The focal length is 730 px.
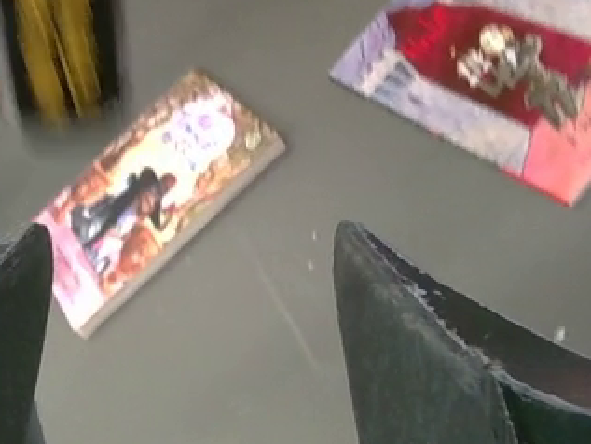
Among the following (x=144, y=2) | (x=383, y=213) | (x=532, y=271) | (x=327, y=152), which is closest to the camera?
(x=532, y=271)

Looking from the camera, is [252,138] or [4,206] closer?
[252,138]

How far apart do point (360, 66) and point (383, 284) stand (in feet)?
1.418

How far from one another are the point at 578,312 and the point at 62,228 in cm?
37.0

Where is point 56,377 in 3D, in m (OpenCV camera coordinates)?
(-0.167, 0.108, 0.508)

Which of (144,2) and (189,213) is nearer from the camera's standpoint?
(189,213)

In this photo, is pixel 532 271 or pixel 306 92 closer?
pixel 532 271

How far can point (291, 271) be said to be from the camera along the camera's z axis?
47.5 cm

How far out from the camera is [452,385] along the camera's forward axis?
8.5 centimetres

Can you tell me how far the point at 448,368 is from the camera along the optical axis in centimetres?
8.6

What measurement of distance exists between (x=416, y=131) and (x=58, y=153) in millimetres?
318

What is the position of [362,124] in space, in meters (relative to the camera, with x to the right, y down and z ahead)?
(0.045, -0.068, 0.507)

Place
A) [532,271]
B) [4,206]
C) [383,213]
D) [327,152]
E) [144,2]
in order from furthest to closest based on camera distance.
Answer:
[144,2] > [4,206] > [327,152] > [383,213] > [532,271]

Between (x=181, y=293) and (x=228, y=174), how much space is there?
0.293 ft

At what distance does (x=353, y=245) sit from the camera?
0.440ft

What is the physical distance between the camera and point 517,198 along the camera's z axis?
0.440 metres

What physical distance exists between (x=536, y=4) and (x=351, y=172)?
0.165m

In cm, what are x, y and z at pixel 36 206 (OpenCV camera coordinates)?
(-21.9, -1.3, 60.1)

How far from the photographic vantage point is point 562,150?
438 millimetres

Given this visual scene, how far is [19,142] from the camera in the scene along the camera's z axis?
0.654 meters

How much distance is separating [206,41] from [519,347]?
0.559 m

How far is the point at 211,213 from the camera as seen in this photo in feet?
1.696

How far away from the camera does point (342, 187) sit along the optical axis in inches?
19.28
